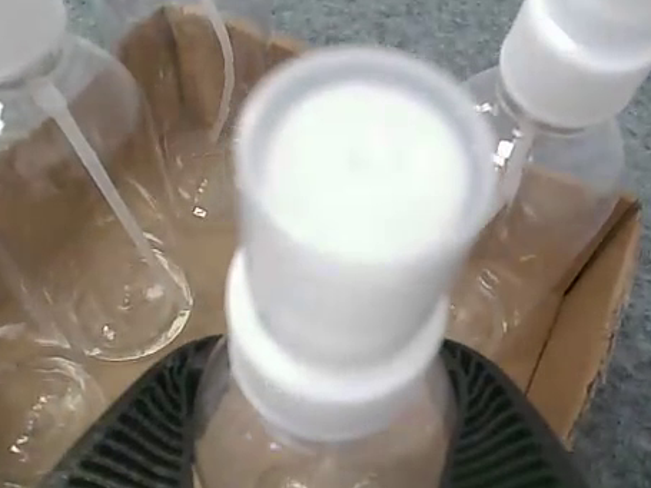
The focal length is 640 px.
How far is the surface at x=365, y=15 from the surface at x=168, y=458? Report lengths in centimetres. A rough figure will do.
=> roughly 30 centimetres
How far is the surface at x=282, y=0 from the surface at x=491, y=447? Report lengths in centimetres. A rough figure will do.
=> roughly 31 centimetres
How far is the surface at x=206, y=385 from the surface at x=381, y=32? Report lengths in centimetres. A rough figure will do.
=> roughly 27 centimetres
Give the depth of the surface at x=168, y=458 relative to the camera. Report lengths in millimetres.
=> roughly 94 millimetres
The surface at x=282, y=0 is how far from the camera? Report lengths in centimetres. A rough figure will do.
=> roughly 35 centimetres
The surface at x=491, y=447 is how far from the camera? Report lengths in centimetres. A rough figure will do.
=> roughly 10 centimetres
